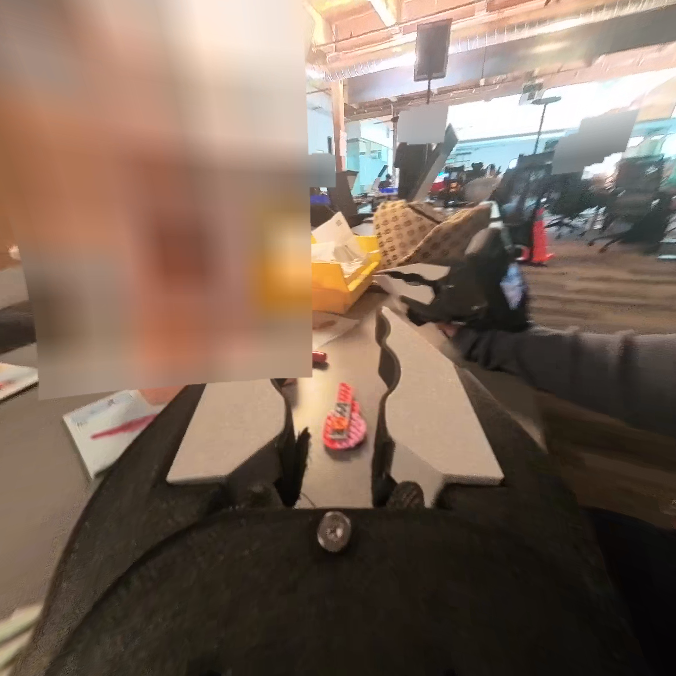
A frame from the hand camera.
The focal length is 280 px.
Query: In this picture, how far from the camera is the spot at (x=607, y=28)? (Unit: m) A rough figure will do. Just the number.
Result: 3.6
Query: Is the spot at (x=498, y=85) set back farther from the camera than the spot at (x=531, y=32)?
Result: yes
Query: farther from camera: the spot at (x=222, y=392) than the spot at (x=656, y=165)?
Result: no
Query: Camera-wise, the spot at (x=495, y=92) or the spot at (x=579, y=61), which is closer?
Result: spot at (x=579, y=61)
